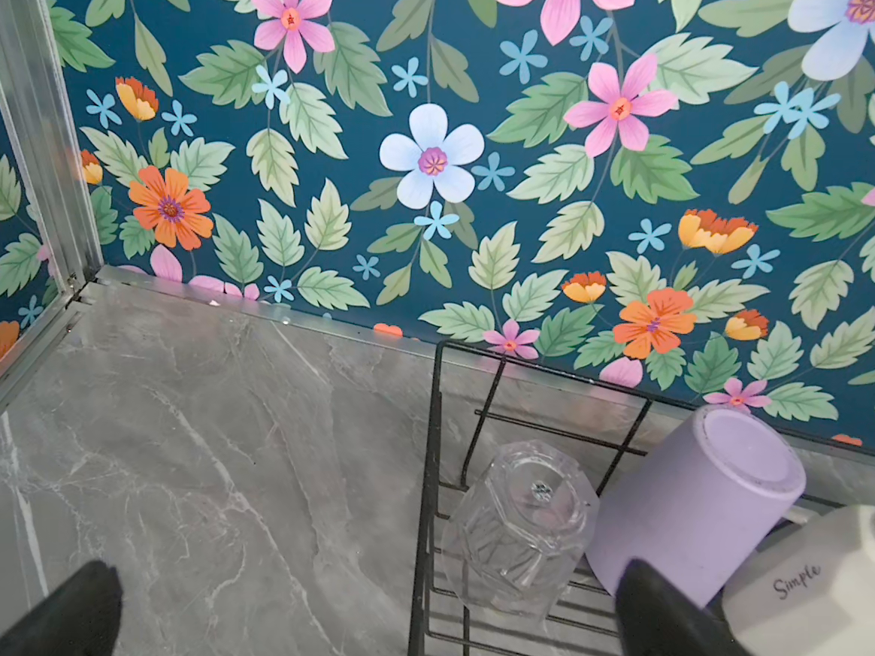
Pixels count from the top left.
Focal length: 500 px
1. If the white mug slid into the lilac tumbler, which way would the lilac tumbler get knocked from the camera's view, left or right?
left
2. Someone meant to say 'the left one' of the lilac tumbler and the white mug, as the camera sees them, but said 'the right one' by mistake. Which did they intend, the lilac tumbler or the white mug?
the lilac tumbler
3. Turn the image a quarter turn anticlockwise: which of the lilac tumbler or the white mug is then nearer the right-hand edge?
the white mug
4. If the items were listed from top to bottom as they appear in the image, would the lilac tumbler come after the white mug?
no
